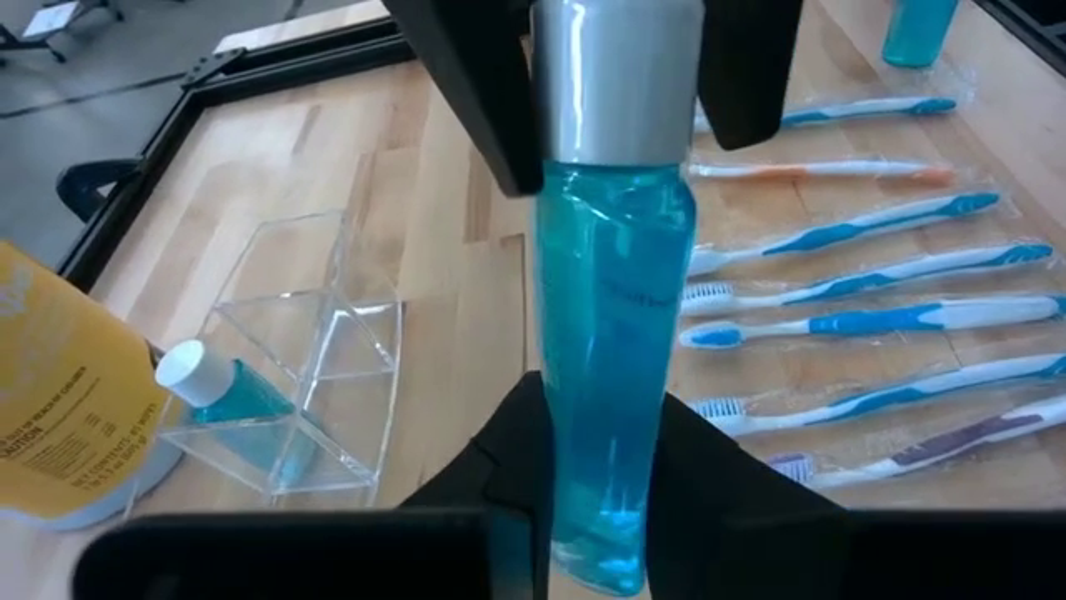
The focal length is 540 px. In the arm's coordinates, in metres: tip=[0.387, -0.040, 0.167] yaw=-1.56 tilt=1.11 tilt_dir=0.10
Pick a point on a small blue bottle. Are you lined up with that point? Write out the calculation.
Small blue bottle: pixel (612, 80)
Where the gripper would land if it went straight down: (588, 399)
Gap right in the image ≈ 0.011 m
Gap up in the image ≈ 0.004 m
Image right, in the arm's axes = (cos(yaw), sin(yaw)) = (cos(-1.56), sin(-1.56)) = (0.011, -1.000)
Image up, in the arm's axes = (-sin(yaw), cos(yaw)) = (1.000, 0.011)
Move = gap right × image right + gap up × image up = 0.011 × (0.011, -1.000) + 0.004 × (1.000, 0.011) = (0.004, -0.011) m
New position = tip + move = (0.387, -0.040) + (0.004, -0.011) = (0.391, -0.051) m
Length of the move = √(0.004² + (-0.011)²) = 0.012 m
Lined up (within 0.02 m)? 0.012 < 0.02, so yes
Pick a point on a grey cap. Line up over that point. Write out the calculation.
Grey cap: pixel (617, 47)
Where the gripper would land if it went straight down: (588, 399)
Gap right in the image ≈ 0.012 m
Gap up in the image ≈ 0.006 m
Image right, in the arm's axes = (cos(yaw), sin(yaw)) = (cos(-1.56), sin(-1.56)) = (0.011, -1.000)
Image up, in the arm's axes = (-sin(yaw), cos(yaw)) = (1.000, 0.011)
Move = gap right × image right + gap up × image up = 0.012 × (0.011, -1.000) + 0.006 × (1.000, 0.011) = (0.006, -0.012) m
New position = tip + move = (0.387, -0.040) + (0.006, -0.012) = (0.393, -0.052) m
Length of the move = √(0.006² + (-0.012)²) = 0.013 m
Lined up to begin with (within 0.02 m)? 0.013 < 0.02, so yes
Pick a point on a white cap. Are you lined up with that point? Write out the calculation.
White cap: pixel (194, 372)
Where the gripper would land if it went straight down: (588, 399)
Gap right in the image ≈ -0.175 m
Gap up in the image ≈ 0.077 m
Image right, in the arm's axes = (cos(yaw), sin(yaw)) = (cos(-1.56), sin(-1.56)) = (0.011, -1.000)
Image up, in the arm's axes = (-sin(yaw), cos(yaw)) = (1.000, 0.011)
Move = gap right × image right + gap up × image up = -0.175 × (0.011, -1.000) + 0.077 × (1.000, 0.011) = (0.075, 0.176) m
New position = tip + move = (0.387, -0.040) + (0.075, 0.176) = (0.462, 0.136) m
Length of the move = √(0.075² + 0.176²) = 0.191 m
Lined up (within 0.02 m)? 0.191 ≥ 0.02, so no
